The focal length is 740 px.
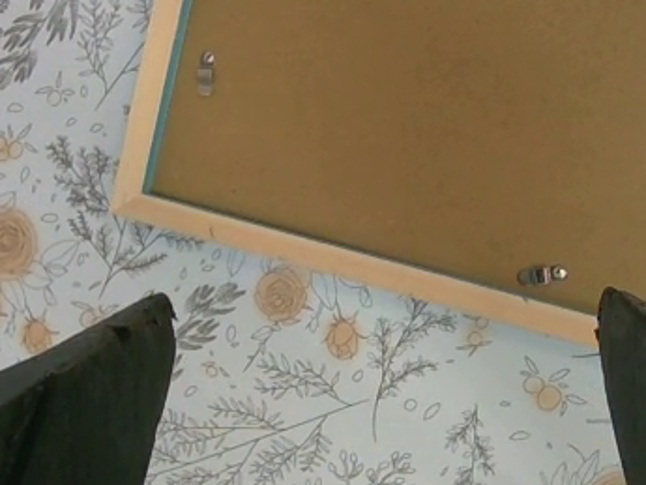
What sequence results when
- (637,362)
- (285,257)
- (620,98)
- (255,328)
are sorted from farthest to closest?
(255,328) > (285,257) > (620,98) > (637,362)

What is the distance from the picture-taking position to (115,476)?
12.1 centimetres

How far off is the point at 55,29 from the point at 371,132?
18.4 centimetres

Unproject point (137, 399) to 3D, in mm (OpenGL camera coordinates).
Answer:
(-32, -27, -132)

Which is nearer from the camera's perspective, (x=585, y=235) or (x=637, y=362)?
(x=637, y=362)

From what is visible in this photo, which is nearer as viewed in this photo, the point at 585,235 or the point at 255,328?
the point at 585,235

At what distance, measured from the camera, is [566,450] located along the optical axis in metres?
0.36

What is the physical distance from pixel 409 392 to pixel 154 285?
14.6 cm

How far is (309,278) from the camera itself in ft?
1.25

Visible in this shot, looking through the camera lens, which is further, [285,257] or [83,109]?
[83,109]

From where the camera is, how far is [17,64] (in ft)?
1.35

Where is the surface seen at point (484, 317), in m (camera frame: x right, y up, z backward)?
(0.080, -0.037, -0.361)

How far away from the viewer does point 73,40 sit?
1.320 ft

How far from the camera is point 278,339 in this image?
0.39m

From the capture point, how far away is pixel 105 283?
1.344 feet

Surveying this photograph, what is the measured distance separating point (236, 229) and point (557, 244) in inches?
6.12

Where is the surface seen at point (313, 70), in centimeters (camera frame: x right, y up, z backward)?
(-0.4, 8.5, -36.2)

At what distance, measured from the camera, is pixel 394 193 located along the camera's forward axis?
0.36 metres

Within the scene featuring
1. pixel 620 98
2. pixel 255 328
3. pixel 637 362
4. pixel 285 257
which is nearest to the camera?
pixel 637 362

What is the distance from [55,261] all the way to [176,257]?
71 mm

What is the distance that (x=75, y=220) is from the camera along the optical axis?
1.348 feet

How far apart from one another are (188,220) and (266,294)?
0.184ft

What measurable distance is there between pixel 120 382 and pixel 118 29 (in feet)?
1.03
